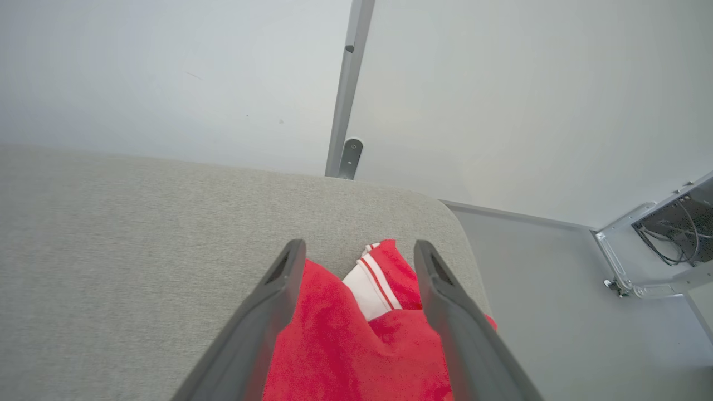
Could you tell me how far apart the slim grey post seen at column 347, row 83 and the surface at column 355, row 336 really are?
Roughly 45.5 cm
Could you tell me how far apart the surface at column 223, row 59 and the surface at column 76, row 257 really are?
Roughly 37.1 cm
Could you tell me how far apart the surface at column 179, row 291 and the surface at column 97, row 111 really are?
Roughly 54.7 cm
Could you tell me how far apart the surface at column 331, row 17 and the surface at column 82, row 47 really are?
Roughly 43.3 cm
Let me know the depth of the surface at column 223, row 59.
Roughly 47.1 cm
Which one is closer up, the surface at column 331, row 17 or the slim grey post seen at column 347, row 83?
The surface at column 331, row 17
